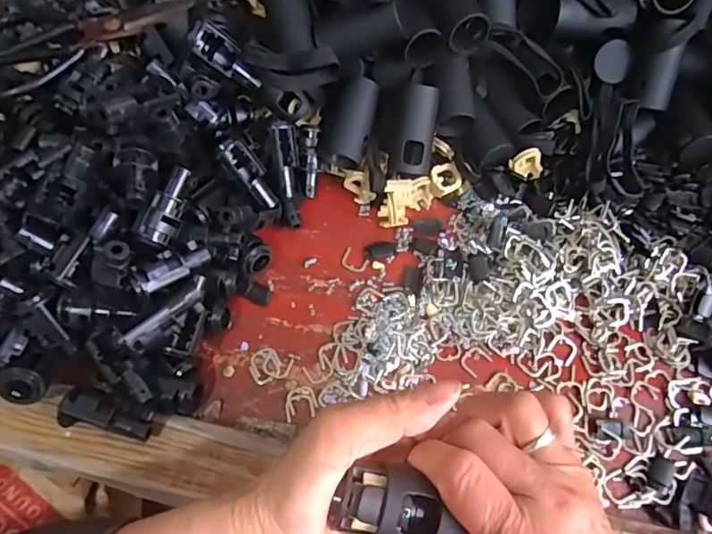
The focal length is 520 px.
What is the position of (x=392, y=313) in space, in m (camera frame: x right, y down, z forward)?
(0.026, 0.033, 0.370)

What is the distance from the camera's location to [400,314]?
370mm

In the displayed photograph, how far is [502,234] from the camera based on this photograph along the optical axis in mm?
379

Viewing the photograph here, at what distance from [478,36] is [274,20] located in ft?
0.484

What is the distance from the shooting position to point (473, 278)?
372mm

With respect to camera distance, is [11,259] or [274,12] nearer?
[11,259]

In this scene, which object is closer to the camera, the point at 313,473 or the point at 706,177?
the point at 313,473

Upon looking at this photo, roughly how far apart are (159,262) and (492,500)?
242mm

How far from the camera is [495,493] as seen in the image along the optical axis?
18.6 centimetres

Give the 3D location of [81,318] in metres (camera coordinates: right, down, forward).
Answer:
(-0.173, 0.033, 0.337)

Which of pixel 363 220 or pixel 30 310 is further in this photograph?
pixel 363 220

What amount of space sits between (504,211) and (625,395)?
0.154 metres

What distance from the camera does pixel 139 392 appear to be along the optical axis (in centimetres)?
31.9

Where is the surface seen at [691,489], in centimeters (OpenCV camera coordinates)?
(21.2, 14.1, 31.3)

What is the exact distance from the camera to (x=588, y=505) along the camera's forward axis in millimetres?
189

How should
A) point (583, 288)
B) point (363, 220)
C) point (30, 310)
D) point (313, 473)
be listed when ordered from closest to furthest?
point (313, 473) → point (30, 310) → point (583, 288) → point (363, 220)

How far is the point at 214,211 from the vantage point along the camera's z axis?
362 mm

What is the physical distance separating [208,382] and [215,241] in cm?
9.7

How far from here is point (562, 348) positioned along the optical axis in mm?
358

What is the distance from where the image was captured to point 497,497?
0.185 m

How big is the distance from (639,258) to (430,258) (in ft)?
0.493

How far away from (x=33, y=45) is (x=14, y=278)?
0.205 metres

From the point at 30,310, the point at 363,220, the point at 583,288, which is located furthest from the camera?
the point at 363,220
